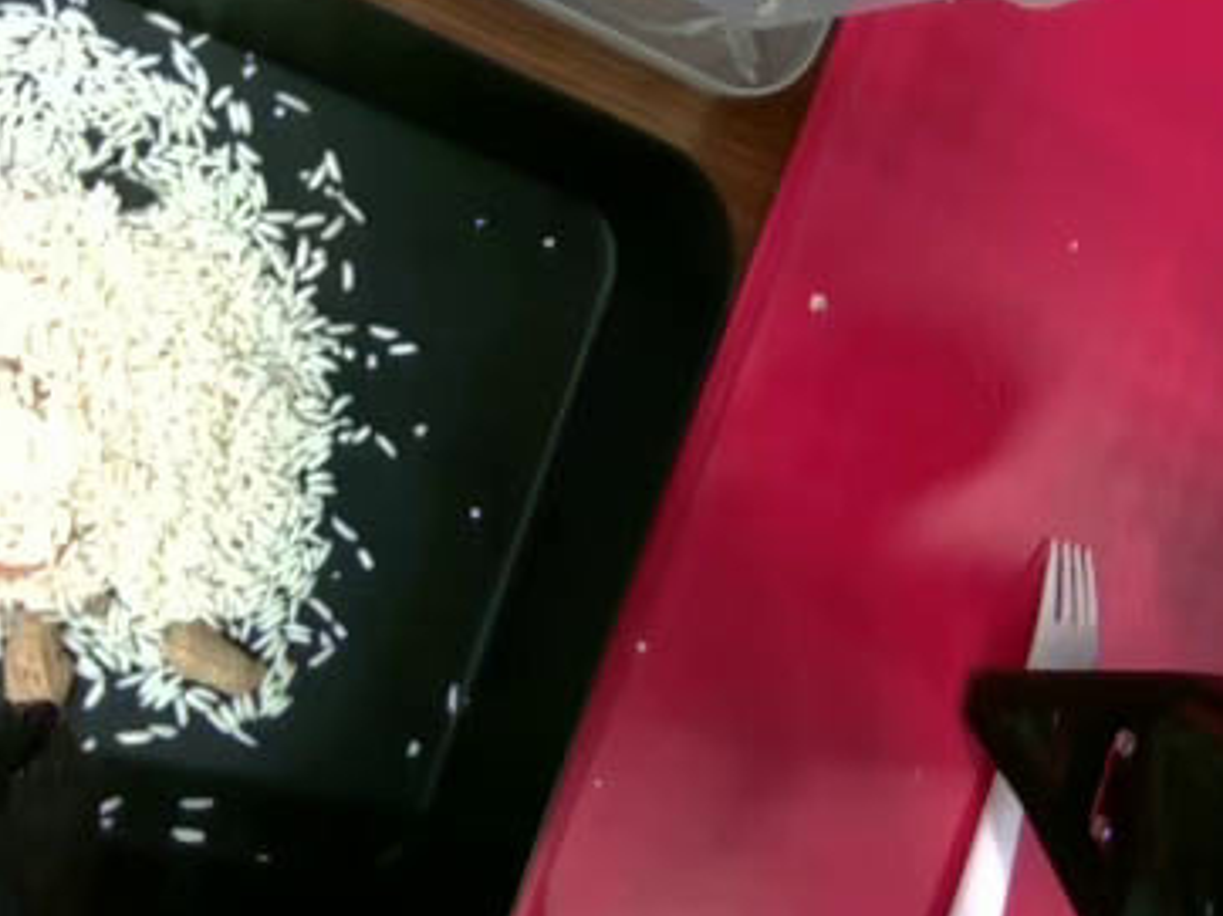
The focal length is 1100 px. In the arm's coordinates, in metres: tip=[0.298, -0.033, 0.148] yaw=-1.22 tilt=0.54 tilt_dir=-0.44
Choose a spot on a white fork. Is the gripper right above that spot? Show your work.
White fork: pixel (1065, 640)
Spot straight below the gripper: (338, 466)
Gap right in the image ~ 0.214 m
Gap up in the image ~ -0.065 m
Image right, in the arm's axes = (cos(yaw), sin(yaw)) = (cos(-1.22), sin(-1.22)) = (0.344, -0.939)
Image up, in the arm's axes = (-sin(yaw), cos(yaw)) = (0.939, 0.344)
Move = gap right * image right + gap up * image up = 0.214 * (0.344, -0.939) + (-0.065) * (0.939, 0.344) = (0.013, -0.223) m
Target = tip + move = (0.298, -0.033) + (0.013, -0.223) = (0.311, -0.256) m
Distance to move = sqrt(0.013**2 + (-0.223)**2) = 0.223 m
Lined up (within 0.02 m)? 0.223 >= 0.02, so no
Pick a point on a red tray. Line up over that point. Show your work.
Red tray: pixel (1153, 248)
Spot straight below the gripper: (338, 466)
Gap right in the image ~ 0.242 m
Gap up in the image ~ 0.053 m
Image right, in the arm's axes = (cos(yaw), sin(yaw)) = (cos(-1.22), sin(-1.22)) = (0.344, -0.939)
Image up, in the arm's axes = (-sin(yaw), cos(yaw)) = (0.939, 0.344)
Move = gap right * image right + gap up * image up = 0.242 * (0.344, -0.939) + 0.053 * (0.939, 0.344) = (0.133, -0.209) m
Target = tip + move = (0.298, -0.033) + (0.133, -0.209) = (0.431, -0.242) m
Distance to move = sqrt(0.133**2 + (-0.209)**2) = 0.248 m
Lined up to begin with (within 0.02 m)? 0.248 >= 0.02, so no
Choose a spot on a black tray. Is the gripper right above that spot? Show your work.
Black tray: pixel (396, 836)
Spot straight below the gripper: (338, 466)
Gap right in the image ~ 0.013 m
Gap up in the image ~ -0.088 m
Image right, in the arm's axes = (cos(yaw), sin(yaw)) = (cos(-1.22), sin(-1.22)) = (0.344, -0.939)
Image up, in the arm's axes = (-sin(yaw), cos(yaw)) = (0.939, 0.344)
Move = gap right * image right + gap up * image up = 0.013 * (0.344, -0.939) + (-0.088) * (0.939, 0.344) = (-0.078, -0.042) m
Target = tip + move = (0.298, -0.033) + (-0.078, -0.042) = (0.220, -0.075) m
Distance to move = sqrt((-0.078)**2 + (-0.042)**2) = 0.089 m
Lined up (within 0.02 m)? 0.089 >= 0.02, so no
